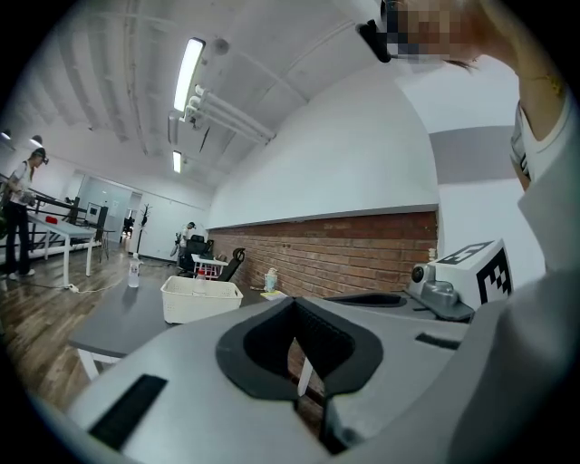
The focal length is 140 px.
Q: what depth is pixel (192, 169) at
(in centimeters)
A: 389.7 centimeters
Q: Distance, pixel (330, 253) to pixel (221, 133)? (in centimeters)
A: 315.4 centimeters
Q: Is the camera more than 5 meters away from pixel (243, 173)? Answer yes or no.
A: no
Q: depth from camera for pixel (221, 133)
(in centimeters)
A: 236.5 centimeters
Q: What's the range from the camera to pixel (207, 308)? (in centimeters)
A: 48.5 centimeters
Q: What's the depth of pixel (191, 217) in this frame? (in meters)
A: 4.401 meters
